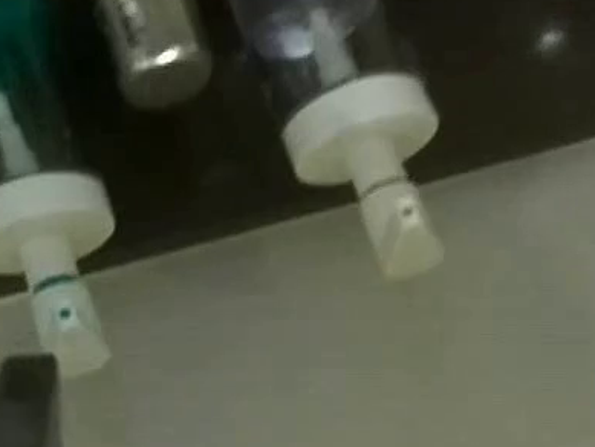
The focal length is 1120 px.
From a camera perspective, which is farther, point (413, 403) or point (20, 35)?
point (413, 403)

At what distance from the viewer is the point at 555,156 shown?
565mm

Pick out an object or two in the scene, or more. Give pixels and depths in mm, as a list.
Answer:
- small metal cylinder (143, 6): 444 mm

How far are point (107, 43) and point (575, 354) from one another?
26.0 cm

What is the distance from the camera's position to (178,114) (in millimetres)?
481

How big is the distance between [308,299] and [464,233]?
0.268ft

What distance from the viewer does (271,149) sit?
1.663 feet

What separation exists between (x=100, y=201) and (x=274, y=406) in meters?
0.14

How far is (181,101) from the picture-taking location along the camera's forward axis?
1.499ft

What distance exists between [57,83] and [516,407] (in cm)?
25.5

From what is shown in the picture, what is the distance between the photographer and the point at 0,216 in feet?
1.33

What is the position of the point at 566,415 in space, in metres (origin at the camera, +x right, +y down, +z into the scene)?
(0.122, 0.089, 0.531)

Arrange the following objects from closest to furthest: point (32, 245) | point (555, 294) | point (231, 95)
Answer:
point (32, 245), point (231, 95), point (555, 294)

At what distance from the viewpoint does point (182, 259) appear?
52.0cm

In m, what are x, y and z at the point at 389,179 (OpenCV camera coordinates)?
(0.034, -0.016, 0.433)

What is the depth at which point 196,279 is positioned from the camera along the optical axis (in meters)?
0.52

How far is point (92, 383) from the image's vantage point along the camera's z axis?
0.50 m

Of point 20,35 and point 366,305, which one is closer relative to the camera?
point 20,35
